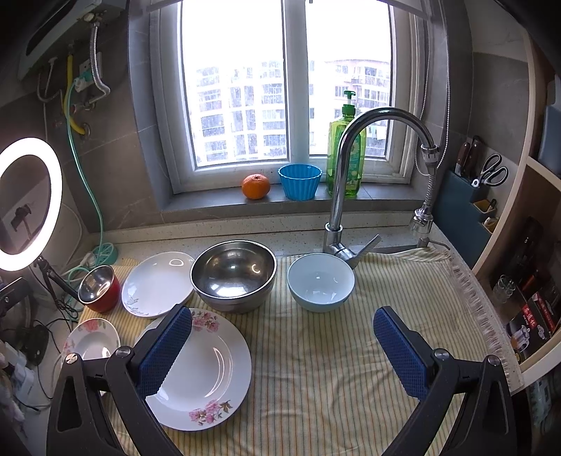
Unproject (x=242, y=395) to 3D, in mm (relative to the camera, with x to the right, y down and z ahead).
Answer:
(-51, 197, 229)

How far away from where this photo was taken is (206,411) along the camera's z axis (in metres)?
0.214

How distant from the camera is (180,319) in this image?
96 millimetres

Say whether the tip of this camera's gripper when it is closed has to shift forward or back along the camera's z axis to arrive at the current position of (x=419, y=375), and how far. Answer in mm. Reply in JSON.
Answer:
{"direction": "back", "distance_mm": 70}

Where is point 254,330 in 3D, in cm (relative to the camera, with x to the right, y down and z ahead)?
(-4.4, 14.0, 32.8)

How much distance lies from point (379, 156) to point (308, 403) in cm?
75.1

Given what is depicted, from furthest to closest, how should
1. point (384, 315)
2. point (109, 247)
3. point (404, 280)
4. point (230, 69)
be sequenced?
point (109, 247)
point (230, 69)
point (404, 280)
point (384, 315)

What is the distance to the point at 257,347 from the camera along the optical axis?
30.7 centimetres

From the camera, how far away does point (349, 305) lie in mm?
365

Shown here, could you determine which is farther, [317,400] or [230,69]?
[230,69]

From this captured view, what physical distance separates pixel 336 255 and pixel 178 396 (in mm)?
376

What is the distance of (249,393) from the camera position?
250 millimetres

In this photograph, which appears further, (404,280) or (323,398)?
(404,280)

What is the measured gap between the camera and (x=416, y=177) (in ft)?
1.962

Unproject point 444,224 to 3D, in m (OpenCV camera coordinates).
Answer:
(0.480, -0.057, 0.508)

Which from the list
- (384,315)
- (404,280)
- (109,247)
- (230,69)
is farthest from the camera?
(109,247)

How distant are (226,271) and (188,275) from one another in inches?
4.11

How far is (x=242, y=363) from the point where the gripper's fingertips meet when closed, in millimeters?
197

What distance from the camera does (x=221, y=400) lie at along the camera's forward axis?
227 mm

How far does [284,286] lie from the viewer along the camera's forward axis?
40.2 cm

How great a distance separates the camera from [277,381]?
26.7 cm

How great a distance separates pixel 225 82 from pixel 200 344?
0.633 m

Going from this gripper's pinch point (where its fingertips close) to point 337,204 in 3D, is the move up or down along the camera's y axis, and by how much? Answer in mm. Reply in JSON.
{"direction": "up", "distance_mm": 109}

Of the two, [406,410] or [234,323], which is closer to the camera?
[406,410]

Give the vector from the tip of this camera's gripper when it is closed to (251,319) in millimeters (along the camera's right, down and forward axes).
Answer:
(-51, 90, 217)

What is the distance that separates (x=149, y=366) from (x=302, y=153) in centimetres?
62.4

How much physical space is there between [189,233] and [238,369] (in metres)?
0.428
